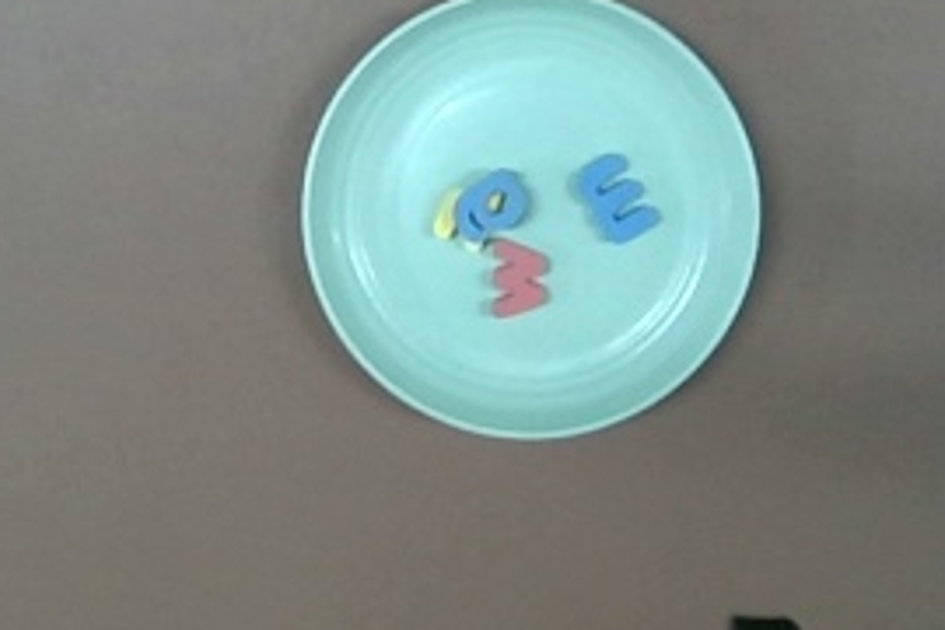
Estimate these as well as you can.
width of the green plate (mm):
199
